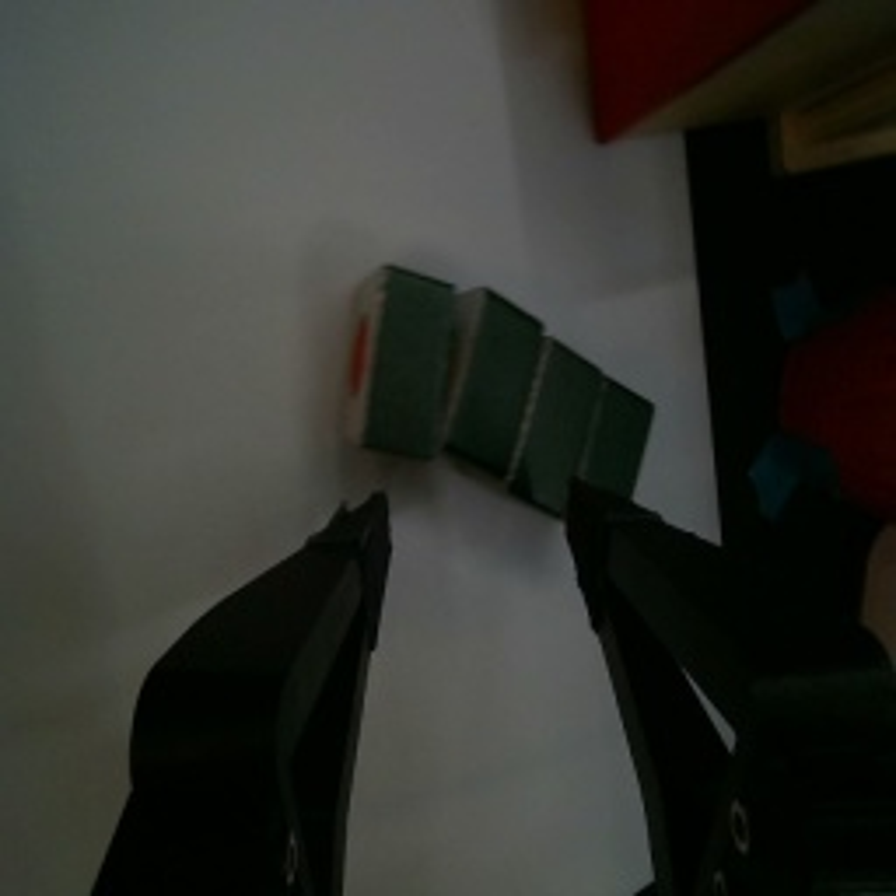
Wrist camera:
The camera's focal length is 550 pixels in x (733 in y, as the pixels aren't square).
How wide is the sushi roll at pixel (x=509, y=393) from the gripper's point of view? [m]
0.022 m
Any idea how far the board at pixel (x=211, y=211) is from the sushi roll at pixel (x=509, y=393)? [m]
0.093 m
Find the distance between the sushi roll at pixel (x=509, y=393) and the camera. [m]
0.158 m
